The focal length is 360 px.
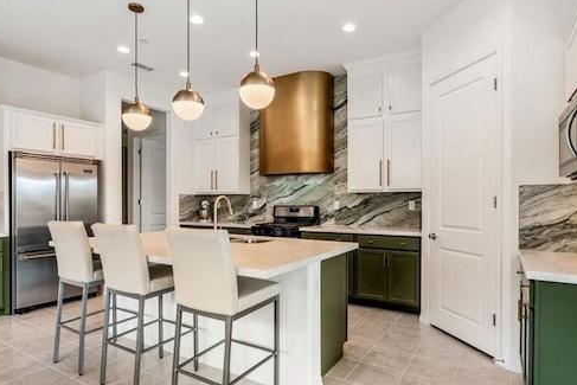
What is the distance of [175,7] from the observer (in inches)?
121

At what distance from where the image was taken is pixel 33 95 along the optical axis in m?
4.43

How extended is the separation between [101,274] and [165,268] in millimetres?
478

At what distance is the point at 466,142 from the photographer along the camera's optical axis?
293cm

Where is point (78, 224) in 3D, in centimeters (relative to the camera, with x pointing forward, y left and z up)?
(249, 146, -22)

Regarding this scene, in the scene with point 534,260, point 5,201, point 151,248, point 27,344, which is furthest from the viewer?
point 5,201

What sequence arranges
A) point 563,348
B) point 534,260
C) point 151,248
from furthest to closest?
point 151,248, point 534,260, point 563,348

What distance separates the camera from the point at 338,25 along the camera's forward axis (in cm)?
341

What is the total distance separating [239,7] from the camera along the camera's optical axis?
3104 millimetres

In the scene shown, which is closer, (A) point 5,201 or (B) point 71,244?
(B) point 71,244

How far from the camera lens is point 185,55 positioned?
4108 mm

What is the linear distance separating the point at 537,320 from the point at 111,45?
4280mm

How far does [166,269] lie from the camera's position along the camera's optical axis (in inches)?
101

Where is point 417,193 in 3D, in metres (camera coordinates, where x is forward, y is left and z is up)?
(4.16, -1.49, -0.02)

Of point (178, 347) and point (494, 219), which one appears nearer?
point (178, 347)

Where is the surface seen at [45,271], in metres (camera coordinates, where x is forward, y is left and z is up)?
(3.96, 2.70, -0.89)

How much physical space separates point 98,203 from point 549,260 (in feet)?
15.3

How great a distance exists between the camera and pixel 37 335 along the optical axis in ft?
10.4

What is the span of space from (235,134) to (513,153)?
3702mm

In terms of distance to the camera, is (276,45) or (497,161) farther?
(276,45)

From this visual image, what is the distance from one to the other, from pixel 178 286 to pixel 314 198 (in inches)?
122

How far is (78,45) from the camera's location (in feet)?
12.5

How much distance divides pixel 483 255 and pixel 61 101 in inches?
202
